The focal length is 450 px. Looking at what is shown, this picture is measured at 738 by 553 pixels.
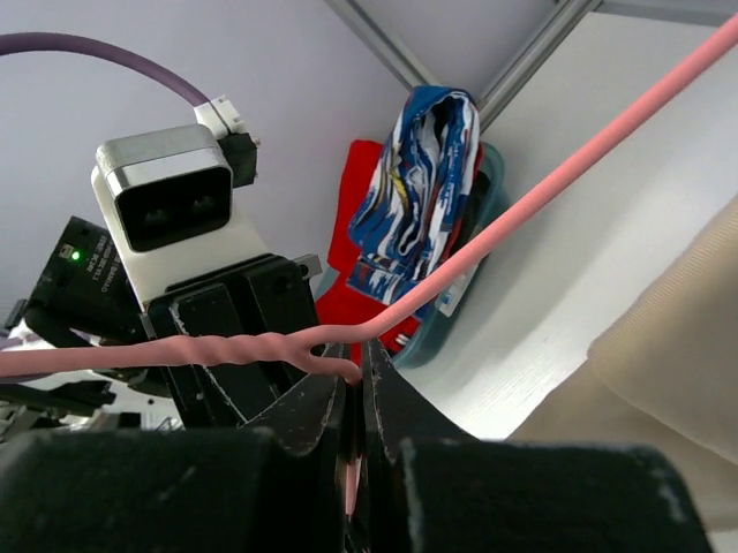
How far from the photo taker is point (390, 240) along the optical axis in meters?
0.561

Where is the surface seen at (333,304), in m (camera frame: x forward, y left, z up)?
(0.709, 0.055, -0.038)

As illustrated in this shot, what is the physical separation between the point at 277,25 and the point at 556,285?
513mm

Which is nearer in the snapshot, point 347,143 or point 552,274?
point 552,274

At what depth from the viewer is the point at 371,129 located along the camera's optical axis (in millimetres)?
764

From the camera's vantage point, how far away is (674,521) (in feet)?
0.100

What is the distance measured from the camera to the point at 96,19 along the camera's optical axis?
55.2 cm

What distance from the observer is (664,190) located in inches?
20.38

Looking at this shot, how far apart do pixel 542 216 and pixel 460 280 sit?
0.146 metres

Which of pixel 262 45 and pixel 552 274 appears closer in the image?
pixel 552 274

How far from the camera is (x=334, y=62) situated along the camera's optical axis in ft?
2.227

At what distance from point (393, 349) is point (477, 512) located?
55.5 centimetres

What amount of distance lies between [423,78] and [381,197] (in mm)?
200

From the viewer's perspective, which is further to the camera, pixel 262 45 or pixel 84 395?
pixel 262 45

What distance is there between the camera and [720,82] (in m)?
0.527

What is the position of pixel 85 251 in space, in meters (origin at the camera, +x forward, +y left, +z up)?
(0.240, 0.152, 0.015)

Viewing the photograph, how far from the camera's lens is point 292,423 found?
3.06 inches

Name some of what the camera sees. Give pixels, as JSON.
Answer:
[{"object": "beige trousers", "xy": [675, 334]}]
